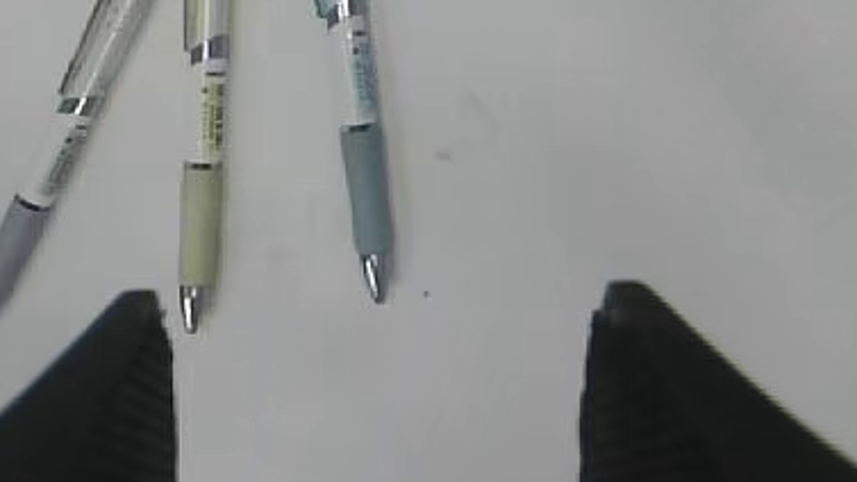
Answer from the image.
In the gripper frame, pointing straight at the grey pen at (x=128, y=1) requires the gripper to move down.
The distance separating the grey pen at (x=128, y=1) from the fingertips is 0.254 m.
